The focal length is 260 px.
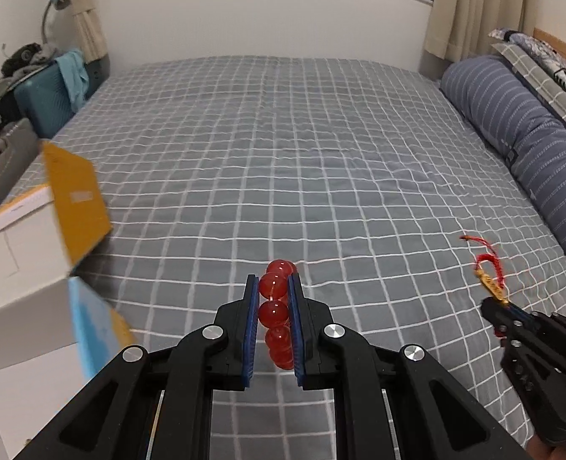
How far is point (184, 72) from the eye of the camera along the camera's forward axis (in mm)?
792

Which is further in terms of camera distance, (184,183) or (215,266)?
(184,183)

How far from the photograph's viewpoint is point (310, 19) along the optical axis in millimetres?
775

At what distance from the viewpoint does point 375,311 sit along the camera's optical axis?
0.292m

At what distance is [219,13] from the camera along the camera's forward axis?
2.417ft

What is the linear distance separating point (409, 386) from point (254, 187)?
0.413 meters

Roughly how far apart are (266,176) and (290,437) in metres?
0.406

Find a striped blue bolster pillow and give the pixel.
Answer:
[527, 143]

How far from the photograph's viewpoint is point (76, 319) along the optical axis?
143 millimetres

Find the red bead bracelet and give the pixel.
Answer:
(276,312)

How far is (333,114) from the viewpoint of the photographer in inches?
26.14

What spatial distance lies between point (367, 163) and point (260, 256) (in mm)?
325

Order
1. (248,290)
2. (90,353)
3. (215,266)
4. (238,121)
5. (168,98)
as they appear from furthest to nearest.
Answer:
(168,98), (238,121), (215,266), (90,353), (248,290)

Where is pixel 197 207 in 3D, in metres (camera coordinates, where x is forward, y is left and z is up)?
(0.401, 0.138, 0.036)

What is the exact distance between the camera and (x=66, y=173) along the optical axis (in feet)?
0.668

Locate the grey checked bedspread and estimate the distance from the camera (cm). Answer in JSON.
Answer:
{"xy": [274, 156], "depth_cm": 51.3}

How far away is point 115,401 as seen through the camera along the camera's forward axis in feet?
0.137

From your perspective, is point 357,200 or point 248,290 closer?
point 248,290

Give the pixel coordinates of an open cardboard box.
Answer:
(21,240)

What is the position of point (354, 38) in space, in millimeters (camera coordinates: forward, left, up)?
(832, -309, 792)

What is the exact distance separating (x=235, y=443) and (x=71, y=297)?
203 mm
